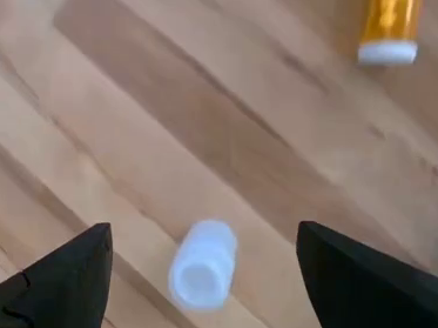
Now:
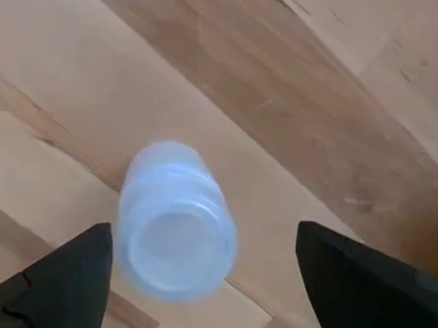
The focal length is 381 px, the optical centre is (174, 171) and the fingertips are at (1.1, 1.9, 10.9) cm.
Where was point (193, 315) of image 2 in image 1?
out of view
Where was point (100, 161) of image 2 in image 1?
[172, 227]
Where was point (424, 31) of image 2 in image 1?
[381, 158]
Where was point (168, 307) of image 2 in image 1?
[210, 322]
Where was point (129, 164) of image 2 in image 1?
[189, 230]
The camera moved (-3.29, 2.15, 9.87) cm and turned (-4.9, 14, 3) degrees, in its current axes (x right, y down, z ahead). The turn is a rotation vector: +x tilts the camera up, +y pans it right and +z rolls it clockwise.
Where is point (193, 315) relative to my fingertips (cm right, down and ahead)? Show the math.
Same point in image 1: out of view, so can't triangulate
Estimated depth ≈ 17.4 cm
Right of the camera = (x − centre x) × depth ÷ focal length = (193 − 174) × 17.4 ÷ 381 = 0.9 cm
Down from the camera = (y − centre y) × depth ÷ focal length = (315 − 171) × 17.4 ÷ 381 = 6.6 cm
Offset = (right, down, depth) − fingertips = (0.9, 6.6, 17.4) − (1.1, 1.9, 10.9) = (-0.2, 4.7, 6.5) cm
Between the fingers? no
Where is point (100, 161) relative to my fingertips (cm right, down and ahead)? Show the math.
Same point in image 1: (172, 227)
Lens distortion: small
Corrected for the turn = (172, 227) rotated by (4.9, -14, -3) degrees = (80, 198)
Shift in y = 198 − 161 = 37 px
Pixels from centre = 198 − 171 = 27 px
Depth = (focal length × move down − pixels from centre × move ahead) ÷ shift = (381 × 2.15 − 27 × 9.87) ÷ 37 = (819.15 − 266.49) ÷ 37 = 552.66 ÷ 37 = 14.9 cm
Right of the camera = (x − centre x) × depth ÷ focal length = (100 − 174) × 14.9 ÷ 381 = -2.9 cm
Down from the camera = (y − centre y) × depth ÷ focal length = (161 − 171) × 14.9 ÷ 381 = -0.4 cm
Offset = (right, down, depth) − fingertips = (-2.9, -0.4, 14.9) − (1.1, 1.9, 10.9) = (-4.0, -2.3, 4.0) cm
Between the fingers? no
